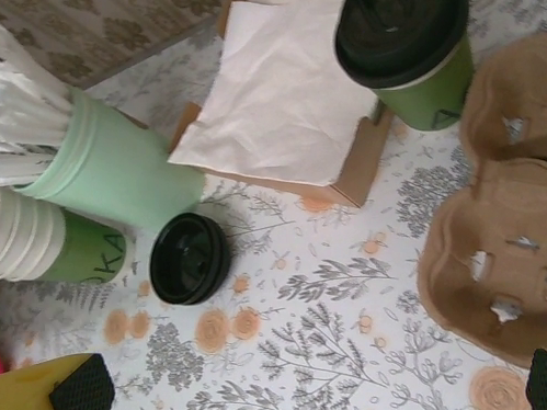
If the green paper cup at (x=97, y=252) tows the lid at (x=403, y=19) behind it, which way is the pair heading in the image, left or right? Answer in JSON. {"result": "left"}
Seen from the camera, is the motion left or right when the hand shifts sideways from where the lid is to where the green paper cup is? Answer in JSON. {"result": "left"}
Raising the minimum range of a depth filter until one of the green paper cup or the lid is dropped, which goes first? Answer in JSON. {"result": "the lid"}
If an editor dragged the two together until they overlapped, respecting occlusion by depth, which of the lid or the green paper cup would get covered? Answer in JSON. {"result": "the green paper cup"}
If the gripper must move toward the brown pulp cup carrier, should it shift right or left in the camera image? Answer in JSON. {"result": "right"}
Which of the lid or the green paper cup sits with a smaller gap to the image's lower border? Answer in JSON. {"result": "the green paper cup"}
